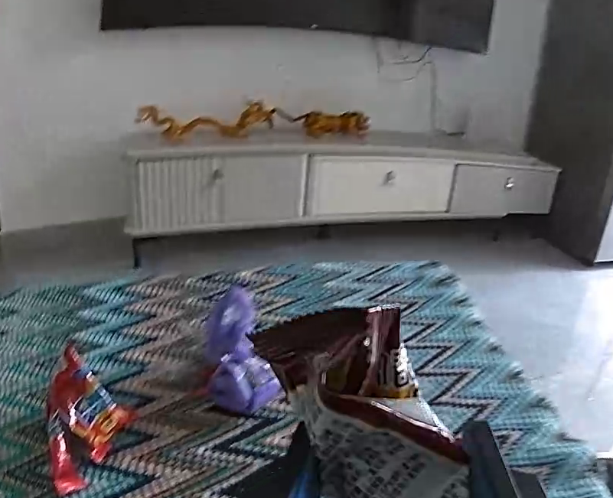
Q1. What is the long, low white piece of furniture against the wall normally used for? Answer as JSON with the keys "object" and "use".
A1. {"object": "TV cabinet", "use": "storing things and holding items below a television"}

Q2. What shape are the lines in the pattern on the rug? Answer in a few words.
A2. Zigzag

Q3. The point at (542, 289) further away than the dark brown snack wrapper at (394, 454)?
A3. yes

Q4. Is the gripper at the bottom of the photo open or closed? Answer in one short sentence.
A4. The gripper is open, with its dark jaws apart.

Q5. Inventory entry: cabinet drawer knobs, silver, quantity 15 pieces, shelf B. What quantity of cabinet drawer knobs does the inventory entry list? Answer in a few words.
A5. 15 pieces

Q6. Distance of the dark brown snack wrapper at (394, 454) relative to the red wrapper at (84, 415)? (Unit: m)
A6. 0.26 meters

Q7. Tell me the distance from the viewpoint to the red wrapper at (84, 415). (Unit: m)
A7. 0.28 meters

